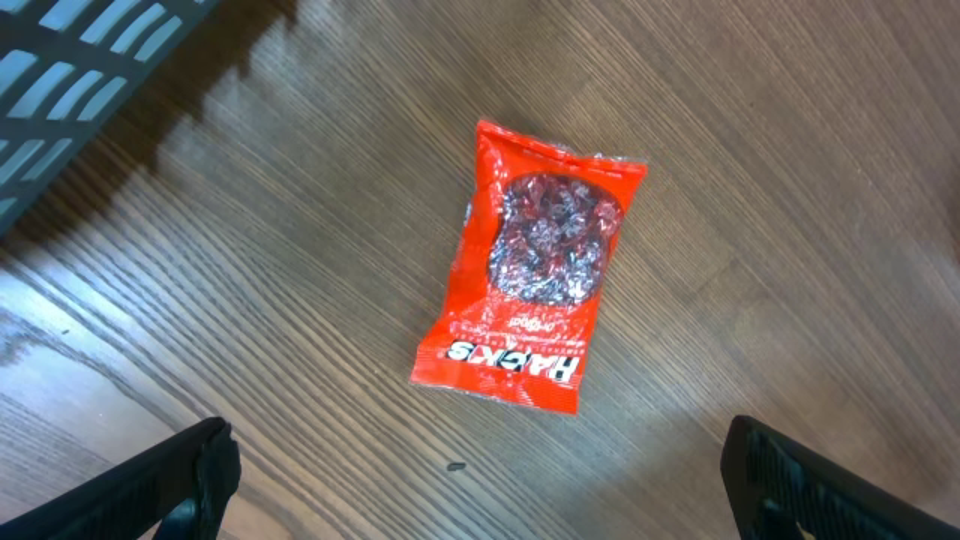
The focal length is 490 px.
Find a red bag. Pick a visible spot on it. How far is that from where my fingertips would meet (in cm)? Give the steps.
Where the fingertips would meet: pixel (476, 443), depth: about 9.5 cm
Red bag: pixel (528, 270), depth: about 28.1 cm
Forward = object depth - fingertip depth = 28.1 - 9.5 = 18.6 cm
Right of the fingertips: about 2.8 cm
Down from the fingertips: about -3.4 cm
Distance = sqrt(forward^2 + right^2 + down^2) = sqrt(18.6^2 + 2.8^2 + (-3.4)^2) = 19.1 cm
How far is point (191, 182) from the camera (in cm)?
27.1
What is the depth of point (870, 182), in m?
0.352
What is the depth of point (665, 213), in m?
0.328
